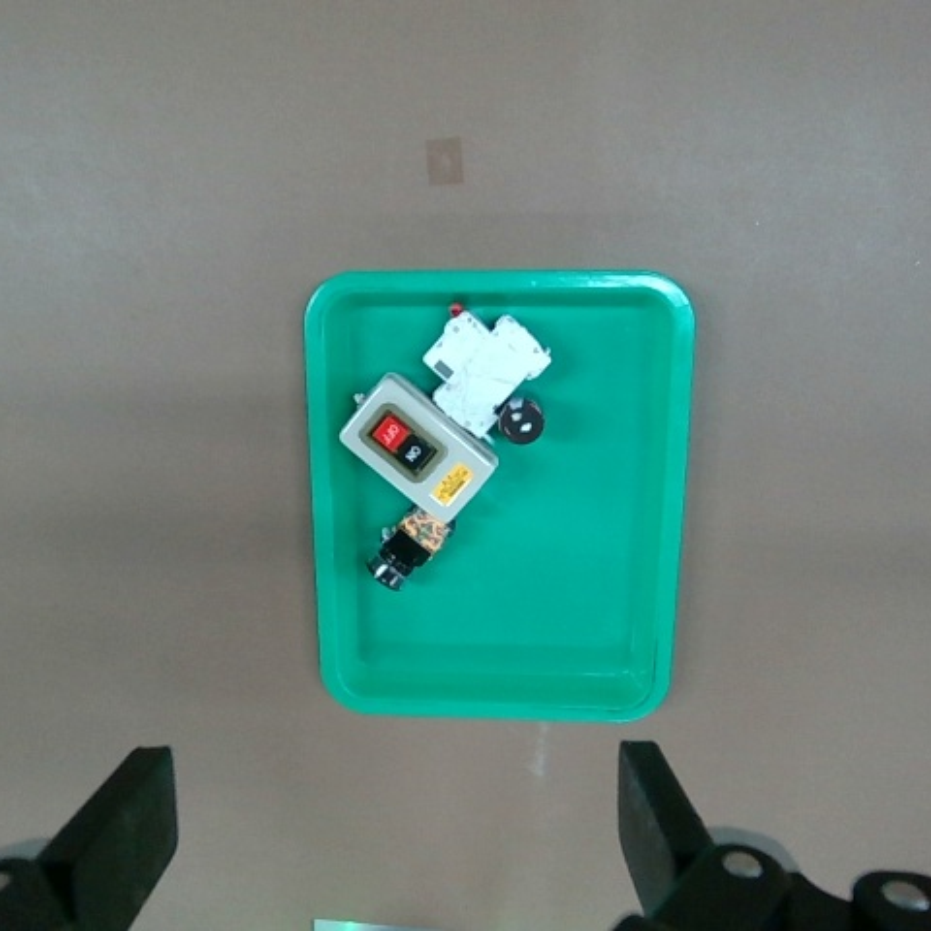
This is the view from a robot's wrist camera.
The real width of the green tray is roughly 26.2 centimeters.
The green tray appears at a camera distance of 58.1 centimeters.
